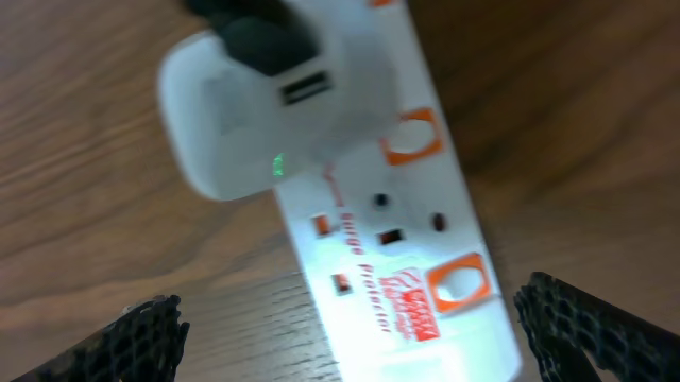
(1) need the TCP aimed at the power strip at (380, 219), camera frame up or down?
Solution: up
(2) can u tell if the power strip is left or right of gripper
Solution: right
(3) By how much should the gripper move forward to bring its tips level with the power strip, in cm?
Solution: 3.6
